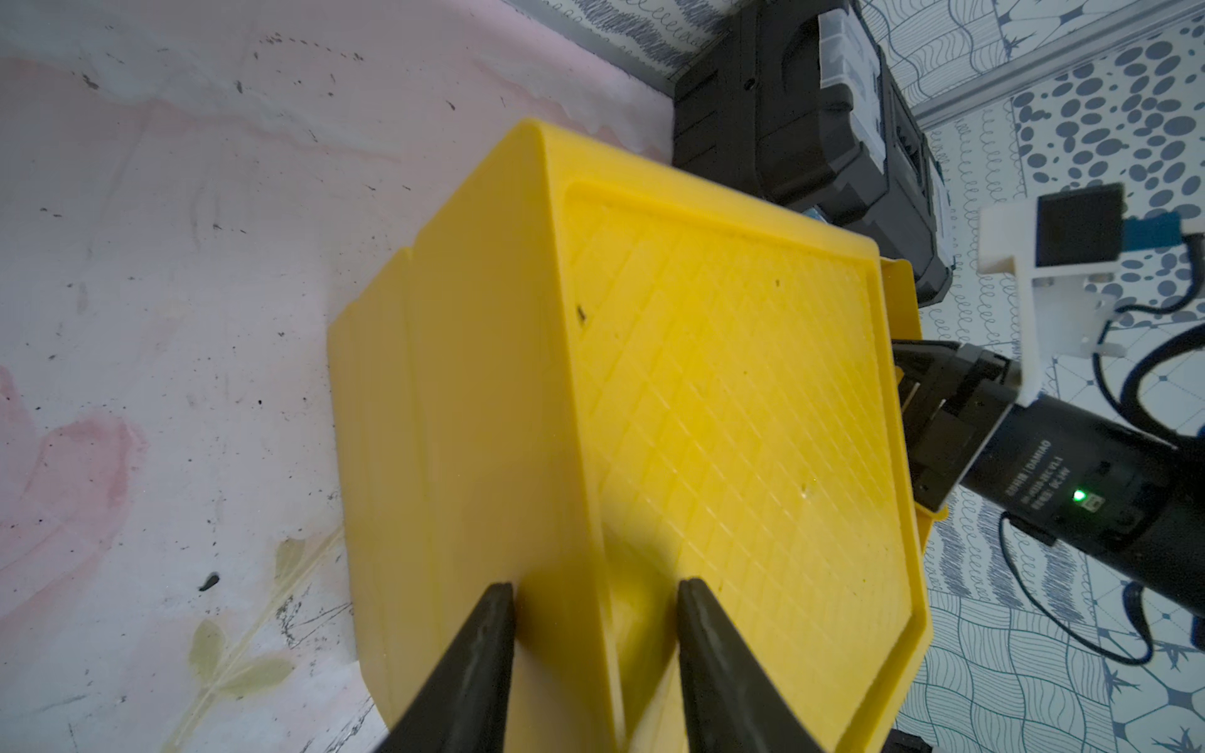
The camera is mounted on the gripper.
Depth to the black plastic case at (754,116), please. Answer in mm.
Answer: The black plastic case at (754,116) sits about 381 millimetres away.
